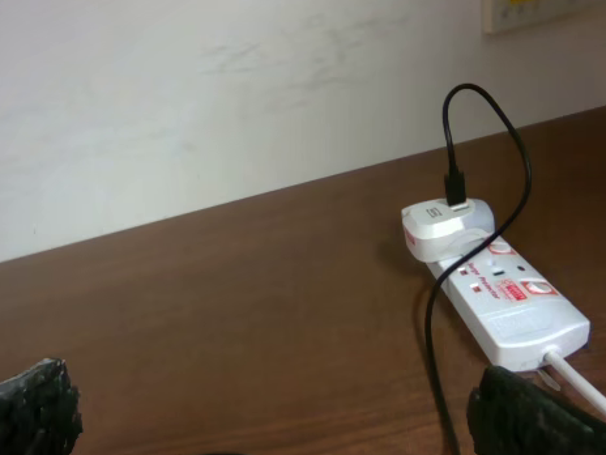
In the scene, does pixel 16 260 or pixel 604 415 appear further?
pixel 16 260

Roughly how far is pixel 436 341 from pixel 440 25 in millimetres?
433

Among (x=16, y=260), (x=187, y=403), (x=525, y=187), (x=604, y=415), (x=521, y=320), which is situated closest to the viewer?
(x=604, y=415)

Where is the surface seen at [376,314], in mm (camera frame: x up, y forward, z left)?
(-73, 361, -61)

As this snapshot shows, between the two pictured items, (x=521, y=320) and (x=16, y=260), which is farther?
(x=16, y=260)

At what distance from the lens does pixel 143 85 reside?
54.2cm

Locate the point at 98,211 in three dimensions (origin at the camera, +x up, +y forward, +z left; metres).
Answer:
(0.024, 0.610, 0.304)

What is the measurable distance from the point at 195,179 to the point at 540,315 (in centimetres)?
46.6

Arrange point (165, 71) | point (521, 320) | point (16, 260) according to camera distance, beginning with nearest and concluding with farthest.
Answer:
point (521, 320) < point (165, 71) < point (16, 260)

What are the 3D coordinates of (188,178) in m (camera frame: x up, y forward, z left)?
(0.071, 0.607, 0.167)

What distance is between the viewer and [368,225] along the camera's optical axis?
0.49m

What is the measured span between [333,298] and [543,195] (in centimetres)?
26.3

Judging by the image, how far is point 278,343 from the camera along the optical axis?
35.4cm

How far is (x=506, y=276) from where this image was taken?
32.9 cm

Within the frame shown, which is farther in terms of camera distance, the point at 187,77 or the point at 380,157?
the point at 380,157

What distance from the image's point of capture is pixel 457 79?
0.60 metres

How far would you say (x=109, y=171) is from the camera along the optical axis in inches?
23.09

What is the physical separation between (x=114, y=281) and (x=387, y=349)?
0.34 meters

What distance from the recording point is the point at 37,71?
1.693 feet

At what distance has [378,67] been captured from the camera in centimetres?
57.7

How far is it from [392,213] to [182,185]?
30.5cm

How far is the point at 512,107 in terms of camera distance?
630 mm

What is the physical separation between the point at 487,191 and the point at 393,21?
25.0cm
